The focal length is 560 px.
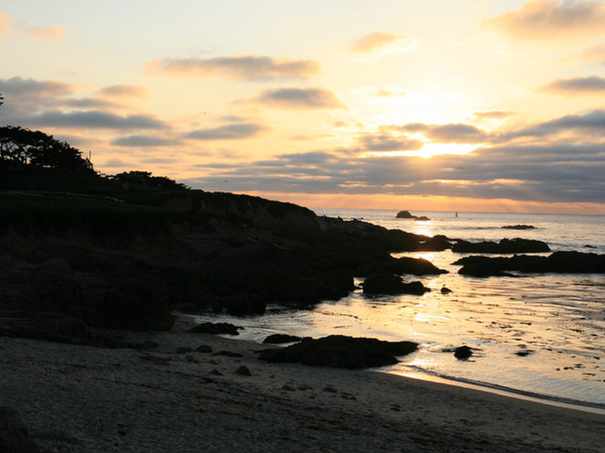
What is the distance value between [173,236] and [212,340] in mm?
19648

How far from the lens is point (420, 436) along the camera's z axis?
424 inches

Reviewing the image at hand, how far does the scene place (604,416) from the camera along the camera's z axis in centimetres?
1330

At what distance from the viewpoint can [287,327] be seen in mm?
24277

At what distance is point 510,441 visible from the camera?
36.5ft

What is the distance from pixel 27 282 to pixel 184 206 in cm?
3434

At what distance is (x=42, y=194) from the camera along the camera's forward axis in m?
48.6

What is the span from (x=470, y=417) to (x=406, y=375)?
384cm

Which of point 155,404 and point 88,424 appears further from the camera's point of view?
point 155,404

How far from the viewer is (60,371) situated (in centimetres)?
1209

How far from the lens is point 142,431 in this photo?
8.90 metres

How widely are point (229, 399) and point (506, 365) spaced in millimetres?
10300

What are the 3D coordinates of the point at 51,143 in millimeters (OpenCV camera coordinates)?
(-31040, -10246, 68335)

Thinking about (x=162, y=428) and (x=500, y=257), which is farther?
(x=500, y=257)

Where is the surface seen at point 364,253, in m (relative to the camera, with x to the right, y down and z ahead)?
(5.68, 2.47, 51.20)

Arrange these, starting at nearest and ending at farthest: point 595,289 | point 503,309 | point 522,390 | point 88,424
point 88,424, point 522,390, point 503,309, point 595,289

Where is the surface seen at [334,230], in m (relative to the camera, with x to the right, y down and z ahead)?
(4.01, 0.52, 70.16)

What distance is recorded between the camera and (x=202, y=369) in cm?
1507

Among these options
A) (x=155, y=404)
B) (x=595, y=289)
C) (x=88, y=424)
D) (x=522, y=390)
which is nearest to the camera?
(x=88, y=424)

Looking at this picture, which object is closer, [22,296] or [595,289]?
[22,296]

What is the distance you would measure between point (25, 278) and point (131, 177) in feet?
178

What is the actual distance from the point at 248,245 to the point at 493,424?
27.0 m

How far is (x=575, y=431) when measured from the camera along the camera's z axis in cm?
1201
